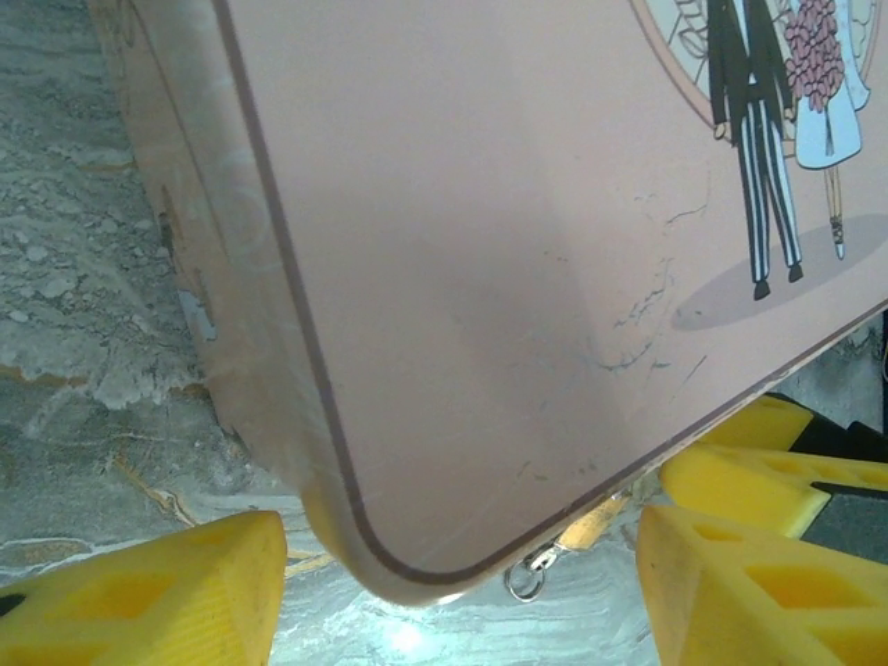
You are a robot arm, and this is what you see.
[INFO] hand-frame displacement to the pink box at (486,278): 0.3 cm to the right, 4.7 cm up and 0.1 cm back
